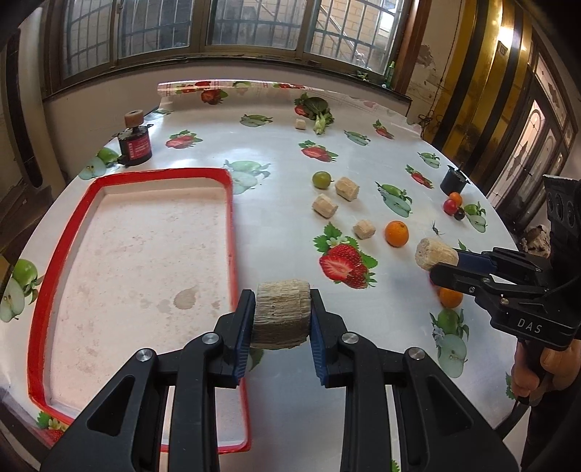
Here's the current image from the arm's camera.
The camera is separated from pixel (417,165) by 0.50 meters.
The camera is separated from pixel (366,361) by 0.07 meters.
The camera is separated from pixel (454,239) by 0.31 meters.
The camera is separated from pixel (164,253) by 0.21 meters.
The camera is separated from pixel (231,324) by 0.09 meters.
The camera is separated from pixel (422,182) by 0.43 meters.
